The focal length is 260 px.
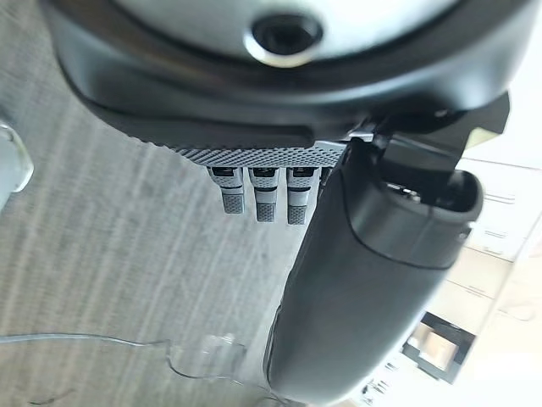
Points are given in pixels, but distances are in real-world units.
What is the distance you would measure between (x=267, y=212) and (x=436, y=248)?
16.7cm

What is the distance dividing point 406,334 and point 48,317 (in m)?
0.890

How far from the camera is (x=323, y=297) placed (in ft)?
0.245

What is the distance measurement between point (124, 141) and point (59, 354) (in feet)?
1.994

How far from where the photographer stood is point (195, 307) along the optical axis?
976mm

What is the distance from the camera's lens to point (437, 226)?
5.9cm

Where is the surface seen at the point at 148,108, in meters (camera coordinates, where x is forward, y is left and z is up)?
(0.056, 0.029, 0.023)

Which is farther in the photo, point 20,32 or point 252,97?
point 20,32

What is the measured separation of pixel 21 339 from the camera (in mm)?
615

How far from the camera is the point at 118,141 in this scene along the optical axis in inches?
24.05

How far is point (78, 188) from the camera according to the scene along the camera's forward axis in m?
0.594

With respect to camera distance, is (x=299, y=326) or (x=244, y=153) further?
(x=244, y=153)

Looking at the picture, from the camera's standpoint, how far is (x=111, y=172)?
24.67 inches

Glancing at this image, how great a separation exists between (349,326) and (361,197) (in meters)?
0.041

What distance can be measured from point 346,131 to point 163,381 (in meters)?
1.227

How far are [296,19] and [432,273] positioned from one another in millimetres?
65

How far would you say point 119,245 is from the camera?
0.712m

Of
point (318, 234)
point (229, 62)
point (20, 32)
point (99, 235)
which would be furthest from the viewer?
point (99, 235)

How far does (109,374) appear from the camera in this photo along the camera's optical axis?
32.29 inches

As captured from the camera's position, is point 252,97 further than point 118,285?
No

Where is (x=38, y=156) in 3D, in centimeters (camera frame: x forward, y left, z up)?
(52.3, 50.2, 11.8)

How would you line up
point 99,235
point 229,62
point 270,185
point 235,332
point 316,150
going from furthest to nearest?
1. point 235,332
2. point 99,235
3. point 270,185
4. point 316,150
5. point 229,62

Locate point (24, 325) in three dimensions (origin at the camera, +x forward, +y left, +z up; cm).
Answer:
(62.1, 63.7, -27.3)
